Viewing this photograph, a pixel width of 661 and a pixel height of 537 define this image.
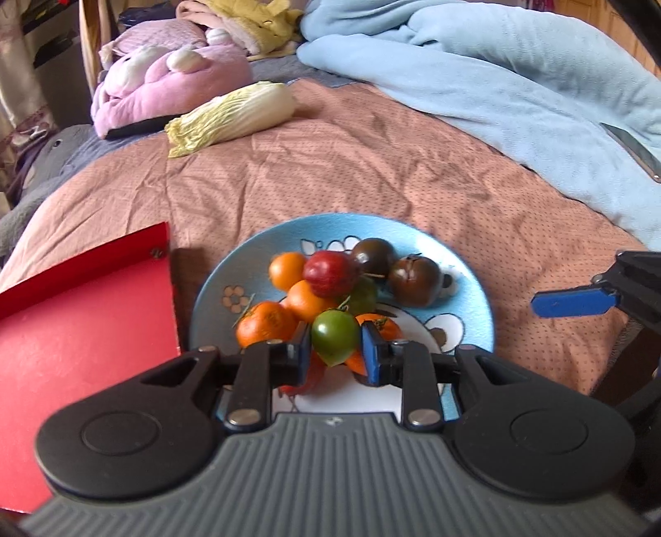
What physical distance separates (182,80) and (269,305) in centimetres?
48.4

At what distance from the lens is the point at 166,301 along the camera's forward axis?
227 millimetres

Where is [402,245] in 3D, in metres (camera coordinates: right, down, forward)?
(0.056, -0.008, 0.253)

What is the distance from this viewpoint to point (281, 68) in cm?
80.7

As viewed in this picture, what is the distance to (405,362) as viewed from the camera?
0.09 meters

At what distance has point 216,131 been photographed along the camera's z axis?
409 mm

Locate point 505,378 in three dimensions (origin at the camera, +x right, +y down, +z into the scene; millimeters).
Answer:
(50, 37, 75)

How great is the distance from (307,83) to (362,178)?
0.32 m

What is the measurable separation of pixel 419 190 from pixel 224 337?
24.0 centimetres

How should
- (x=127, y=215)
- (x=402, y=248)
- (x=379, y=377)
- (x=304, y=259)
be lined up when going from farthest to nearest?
(x=127, y=215), (x=402, y=248), (x=304, y=259), (x=379, y=377)

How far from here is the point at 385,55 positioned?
18.27 inches

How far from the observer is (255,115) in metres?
0.42

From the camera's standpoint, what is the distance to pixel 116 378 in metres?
0.17

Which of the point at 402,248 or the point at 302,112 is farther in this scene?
the point at 302,112

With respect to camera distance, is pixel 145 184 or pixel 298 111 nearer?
pixel 145 184

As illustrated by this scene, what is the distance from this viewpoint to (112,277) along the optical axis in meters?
0.24

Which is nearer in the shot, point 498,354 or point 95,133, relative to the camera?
point 498,354

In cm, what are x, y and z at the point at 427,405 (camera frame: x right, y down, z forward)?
(2.2, 3.5, 6.3)

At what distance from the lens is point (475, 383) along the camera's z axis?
69mm

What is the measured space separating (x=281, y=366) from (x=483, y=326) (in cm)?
14.1

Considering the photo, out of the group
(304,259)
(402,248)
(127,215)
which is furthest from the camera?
(127,215)

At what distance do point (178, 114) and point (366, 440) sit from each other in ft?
1.91

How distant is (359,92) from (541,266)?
1.574 ft
